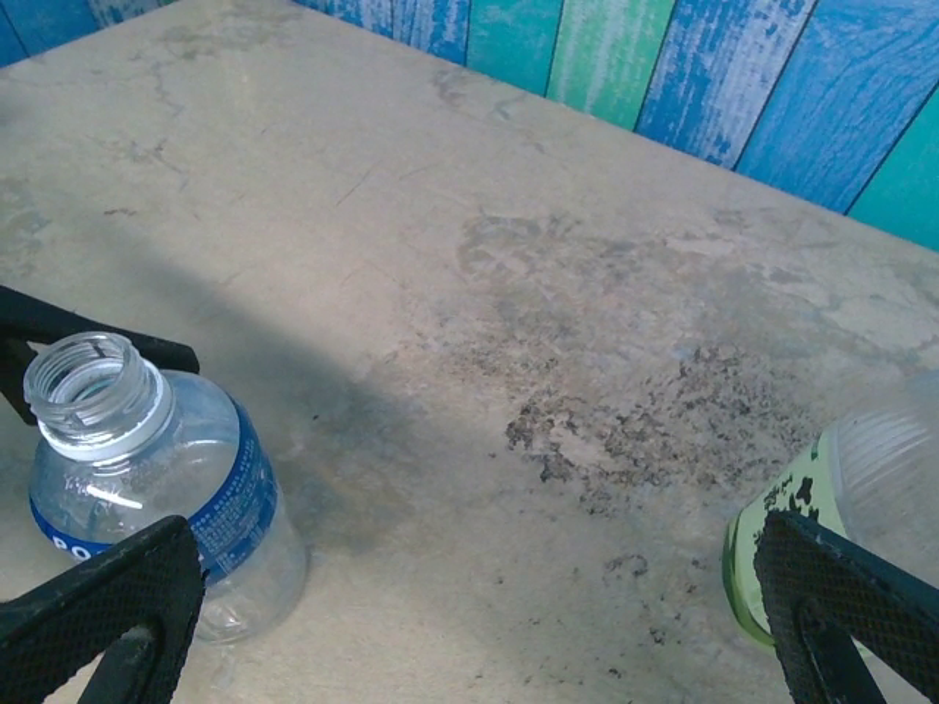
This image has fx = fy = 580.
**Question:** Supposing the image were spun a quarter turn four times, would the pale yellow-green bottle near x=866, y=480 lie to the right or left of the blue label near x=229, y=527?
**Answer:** right

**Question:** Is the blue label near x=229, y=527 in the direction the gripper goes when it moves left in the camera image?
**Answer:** yes

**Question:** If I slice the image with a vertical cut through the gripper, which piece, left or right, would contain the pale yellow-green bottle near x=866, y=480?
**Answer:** right

